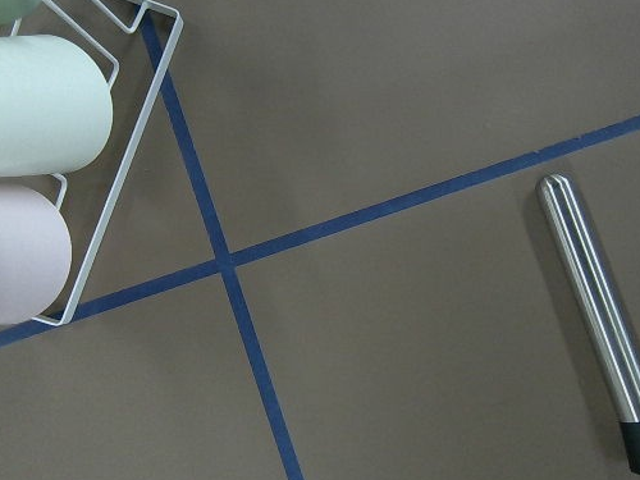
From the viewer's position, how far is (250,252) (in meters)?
0.416

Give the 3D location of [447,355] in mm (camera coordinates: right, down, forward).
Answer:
(89, 80, 414)

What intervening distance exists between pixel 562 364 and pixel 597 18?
0.836ft

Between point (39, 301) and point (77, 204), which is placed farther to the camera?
point (77, 204)

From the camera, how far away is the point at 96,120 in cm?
31.9

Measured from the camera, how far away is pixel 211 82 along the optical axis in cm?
42.2

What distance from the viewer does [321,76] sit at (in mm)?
424

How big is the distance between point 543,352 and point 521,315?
3.0cm

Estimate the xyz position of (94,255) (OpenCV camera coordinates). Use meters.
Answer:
(-0.154, 0.010, 0.410)

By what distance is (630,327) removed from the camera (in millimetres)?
418

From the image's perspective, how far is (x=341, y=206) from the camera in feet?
1.374

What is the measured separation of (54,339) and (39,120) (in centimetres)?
18.2

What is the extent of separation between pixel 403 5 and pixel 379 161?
117 mm

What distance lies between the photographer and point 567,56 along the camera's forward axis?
1.404 ft

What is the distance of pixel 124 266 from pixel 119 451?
12.3 centimetres

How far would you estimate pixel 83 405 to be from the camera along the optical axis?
16.03 inches

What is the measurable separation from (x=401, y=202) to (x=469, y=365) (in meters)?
0.123

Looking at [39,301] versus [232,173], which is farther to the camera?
[232,173]

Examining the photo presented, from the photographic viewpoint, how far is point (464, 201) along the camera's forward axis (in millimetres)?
420

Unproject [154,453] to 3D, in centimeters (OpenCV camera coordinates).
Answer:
(-11.1, 14.3, 40.6)

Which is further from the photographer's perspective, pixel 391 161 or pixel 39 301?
pixel 391 161
